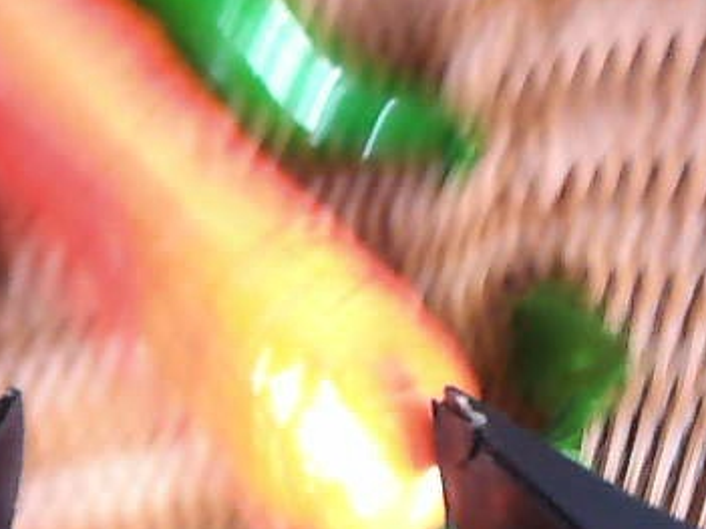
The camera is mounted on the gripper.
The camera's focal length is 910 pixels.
The left/right displacement of the carrot located at <178, 238> relative to the tool tip is 0.01 m to the left.
Along the tool axis, the carrot located at <178, 238> sits beyond the tool tip by 0.02 m.
From the wrist cam's viewpoint, getting the tool on the carrot located at <178, 238> means going up.
